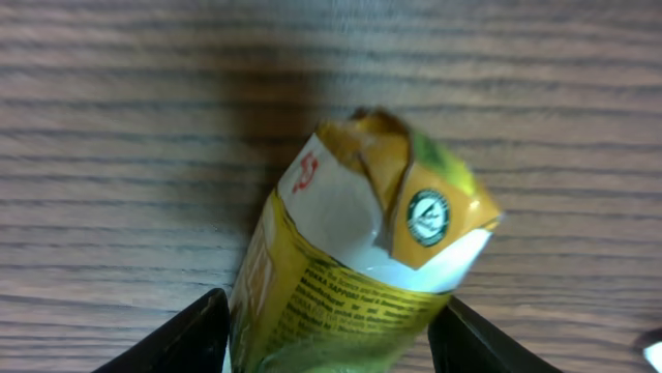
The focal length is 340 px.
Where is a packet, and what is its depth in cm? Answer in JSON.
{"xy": [380, 218], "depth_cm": 7.1}
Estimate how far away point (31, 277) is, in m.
0.109
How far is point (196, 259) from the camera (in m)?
0.114
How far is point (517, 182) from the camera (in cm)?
12.3
